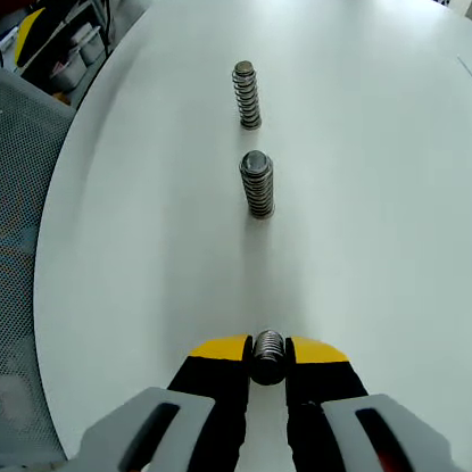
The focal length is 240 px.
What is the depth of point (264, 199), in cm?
12.8
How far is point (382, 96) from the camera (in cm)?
19.2
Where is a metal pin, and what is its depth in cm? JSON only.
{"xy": [255, 167], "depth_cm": 10.3}
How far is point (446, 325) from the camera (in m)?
0.128
